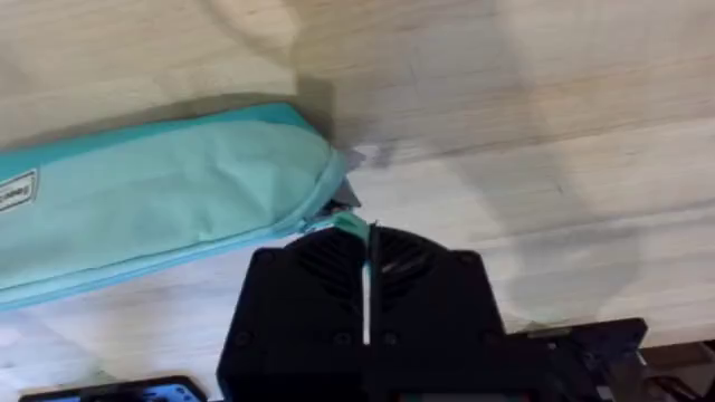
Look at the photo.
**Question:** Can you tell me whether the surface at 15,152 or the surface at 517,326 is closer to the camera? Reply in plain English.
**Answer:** The surface at 15,152 is in front.

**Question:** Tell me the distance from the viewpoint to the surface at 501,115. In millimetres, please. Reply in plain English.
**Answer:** Roughly 261 mm.

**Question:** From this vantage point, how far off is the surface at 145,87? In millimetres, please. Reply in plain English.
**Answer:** Depth: 234 mm.

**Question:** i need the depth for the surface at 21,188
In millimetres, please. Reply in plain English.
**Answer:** The camera is 222 mm from the surface at 21,188.

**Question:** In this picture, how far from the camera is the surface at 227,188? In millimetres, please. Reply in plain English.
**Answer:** Estimated at 206 mm.

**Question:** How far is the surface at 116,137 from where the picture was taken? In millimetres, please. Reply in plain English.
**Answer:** It's 232 mm away.

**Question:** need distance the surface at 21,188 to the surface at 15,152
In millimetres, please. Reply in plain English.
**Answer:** Roughly 28 mm.

